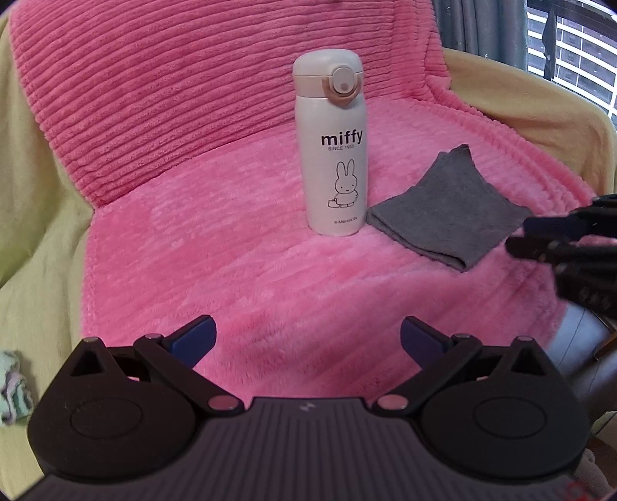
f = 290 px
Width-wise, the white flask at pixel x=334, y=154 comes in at 6.4 cm.
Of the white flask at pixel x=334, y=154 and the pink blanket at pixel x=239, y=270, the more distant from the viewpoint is the pink blanket.
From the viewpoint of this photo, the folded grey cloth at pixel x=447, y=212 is 31.0 cm away.
